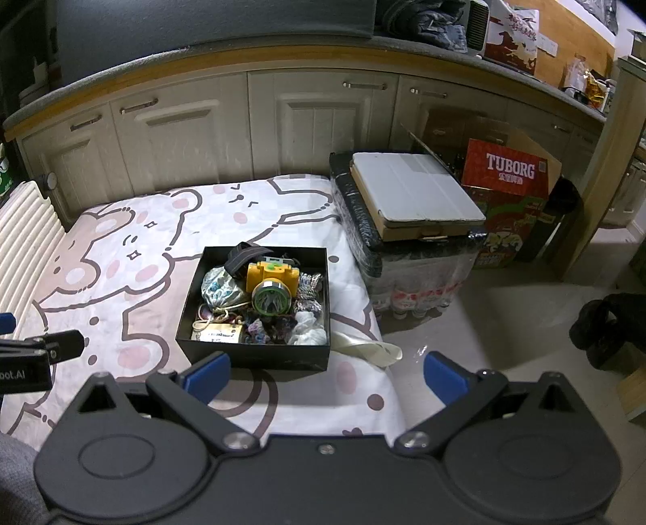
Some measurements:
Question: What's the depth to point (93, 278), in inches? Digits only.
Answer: 18.9

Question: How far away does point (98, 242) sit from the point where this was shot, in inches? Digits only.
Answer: 21.8

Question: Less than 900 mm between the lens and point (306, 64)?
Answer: yes

